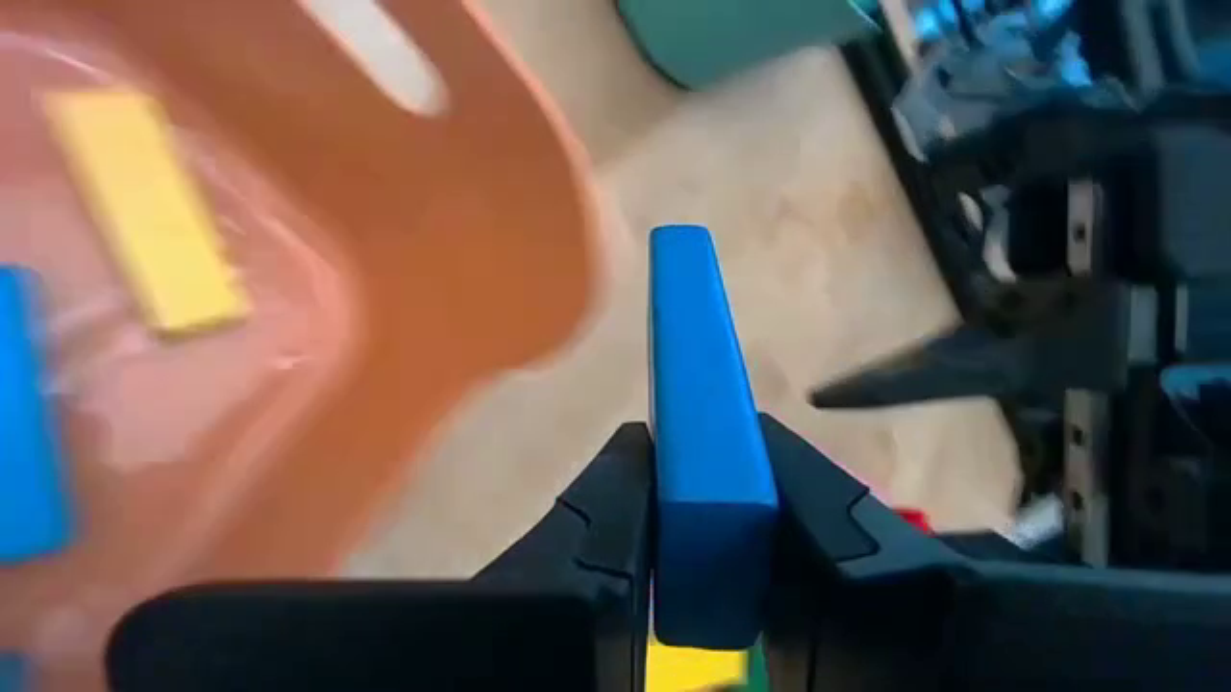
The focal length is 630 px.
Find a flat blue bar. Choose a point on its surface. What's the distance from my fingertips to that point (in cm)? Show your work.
Where the fingertips would meet: pixel (678, 460), depth ≈ 11.0 cm
Flat blue bar: pixel (697, 366), depth ≈ 9.8 cm
Ahead = object depth − fingertip depth = 9.8 − 11.0 = -1.2 cm
Right of the fingertips ≈ 0.2 cm
Down from the fingertips ≈ -1.7 cm
Distance = √(ahead² + right² + down²) = √((-1.2)² + 0.2² + (-1.7)²) = 2.1 cm
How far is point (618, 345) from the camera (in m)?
0.32
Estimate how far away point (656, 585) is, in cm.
7.7
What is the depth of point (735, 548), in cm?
7.5
